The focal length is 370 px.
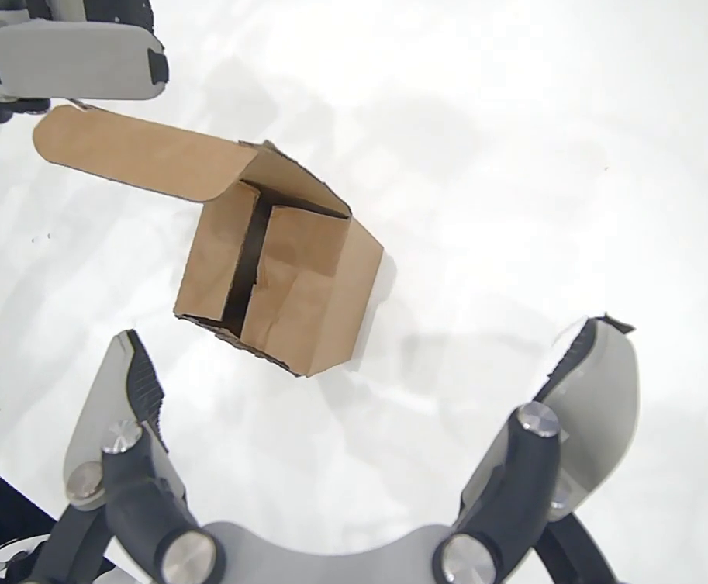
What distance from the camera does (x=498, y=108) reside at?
0.236m

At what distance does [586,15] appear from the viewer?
0.738ft

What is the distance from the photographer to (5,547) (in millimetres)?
631

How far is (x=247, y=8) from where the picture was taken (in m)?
0.289

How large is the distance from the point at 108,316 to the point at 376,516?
270 millimetres

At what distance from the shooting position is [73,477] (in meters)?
0.074

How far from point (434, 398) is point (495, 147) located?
0.161 meters

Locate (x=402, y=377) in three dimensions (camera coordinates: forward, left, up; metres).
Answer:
(0.241, -0.028, -0.057)

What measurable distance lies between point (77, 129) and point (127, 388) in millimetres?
87

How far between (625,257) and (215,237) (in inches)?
8.90

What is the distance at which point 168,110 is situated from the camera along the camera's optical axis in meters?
0.303

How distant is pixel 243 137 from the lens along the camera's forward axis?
28.2 cm

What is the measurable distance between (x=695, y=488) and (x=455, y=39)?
304 mm

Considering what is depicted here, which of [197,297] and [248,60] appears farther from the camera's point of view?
[248,60]

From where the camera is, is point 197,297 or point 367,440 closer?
point 197,297

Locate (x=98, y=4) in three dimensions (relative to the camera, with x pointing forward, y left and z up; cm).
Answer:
(17.5, 12.6, 14.2)

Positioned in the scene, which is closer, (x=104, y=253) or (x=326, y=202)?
(x=326, y=202)

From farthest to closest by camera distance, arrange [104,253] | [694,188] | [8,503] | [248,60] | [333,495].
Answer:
[8,503] > [104,253] > [248,60] > [333,495] > [694,188]

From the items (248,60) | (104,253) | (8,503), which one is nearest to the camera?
(248,60)

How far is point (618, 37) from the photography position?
219 millimetres

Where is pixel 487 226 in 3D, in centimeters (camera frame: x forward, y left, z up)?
(23.3, -7.9, 4.0)

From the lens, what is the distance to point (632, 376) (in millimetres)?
78

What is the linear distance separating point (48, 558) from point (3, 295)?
410 mm
